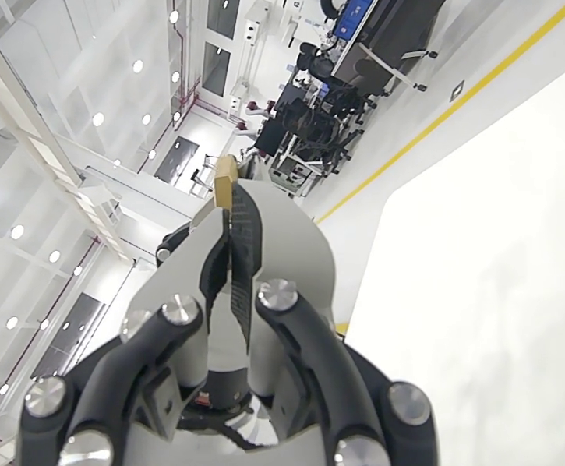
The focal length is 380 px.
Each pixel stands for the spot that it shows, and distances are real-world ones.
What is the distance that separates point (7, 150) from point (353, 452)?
556.0cm

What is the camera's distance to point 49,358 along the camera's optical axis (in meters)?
6.55

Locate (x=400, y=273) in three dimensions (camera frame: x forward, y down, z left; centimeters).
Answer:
(57.2, 5.4, -16.6)

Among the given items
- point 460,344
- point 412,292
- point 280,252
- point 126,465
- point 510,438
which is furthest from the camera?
point 412,292

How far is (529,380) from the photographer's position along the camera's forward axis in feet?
1.05

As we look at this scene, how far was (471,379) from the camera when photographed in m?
0.37

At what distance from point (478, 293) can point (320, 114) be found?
474.4cm

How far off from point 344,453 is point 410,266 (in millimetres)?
509

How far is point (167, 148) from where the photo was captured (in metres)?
7.54

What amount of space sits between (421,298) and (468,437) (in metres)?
0.18

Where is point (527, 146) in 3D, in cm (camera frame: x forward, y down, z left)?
(43.6, -9.4, -26.2)

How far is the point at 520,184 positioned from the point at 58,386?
45.9cm

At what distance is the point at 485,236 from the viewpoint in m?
0.44

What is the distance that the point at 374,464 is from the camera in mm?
75

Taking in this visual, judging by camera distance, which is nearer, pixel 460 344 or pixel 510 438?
pixel 510 438

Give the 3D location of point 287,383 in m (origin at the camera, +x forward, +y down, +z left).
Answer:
(0.104, 0.040, -0.002)

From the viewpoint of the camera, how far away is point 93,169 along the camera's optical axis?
16.428 feet

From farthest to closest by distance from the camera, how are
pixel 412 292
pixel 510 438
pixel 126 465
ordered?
pixel 412 292
pixel 510 438
pixel 126 465

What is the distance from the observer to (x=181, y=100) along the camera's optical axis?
7524 mm

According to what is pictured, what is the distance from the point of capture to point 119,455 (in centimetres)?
7.0

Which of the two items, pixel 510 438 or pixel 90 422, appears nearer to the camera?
pixel 90 422

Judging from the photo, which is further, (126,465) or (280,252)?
(280,252)

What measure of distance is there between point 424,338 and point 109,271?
773.6 cm
